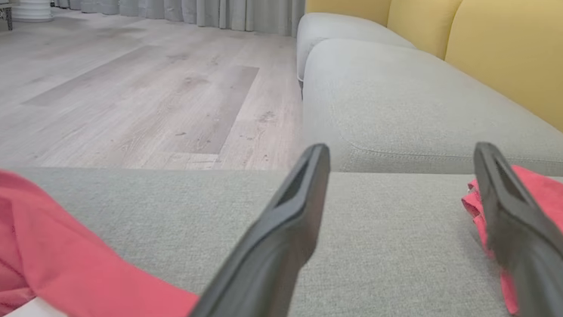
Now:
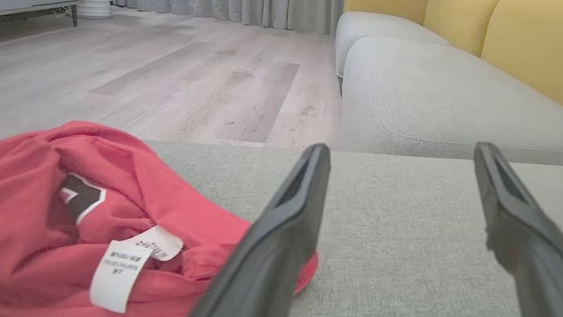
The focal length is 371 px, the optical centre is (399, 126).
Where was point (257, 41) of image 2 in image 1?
[213, 44]
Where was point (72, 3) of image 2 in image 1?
[7, 5]
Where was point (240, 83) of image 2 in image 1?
[194, 89]
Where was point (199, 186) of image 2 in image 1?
[113, 228]
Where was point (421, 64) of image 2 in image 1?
[383, 69]
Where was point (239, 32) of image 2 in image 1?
[193, 34]
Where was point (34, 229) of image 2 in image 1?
out of view
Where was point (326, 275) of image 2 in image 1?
out of view
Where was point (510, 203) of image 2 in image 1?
on the gripper
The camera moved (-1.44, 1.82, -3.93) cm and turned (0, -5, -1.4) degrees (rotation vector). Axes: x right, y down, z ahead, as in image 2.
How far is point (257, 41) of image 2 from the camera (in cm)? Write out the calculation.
In image 1: (213, 44)
Lens distortion: small
Without the rotation = (213, 44) rotated by (0, 5, 1.4) degrees = (254, 43)
Parallax in x = 254 - 257 = -3 px, too small to triangulate
Estimated depth ~ 273.1 cm
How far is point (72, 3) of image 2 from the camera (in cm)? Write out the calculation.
In image 1: (7, 5)
Lens distortion: too large to triangulate
Estimated depth ~ 222.0 cm
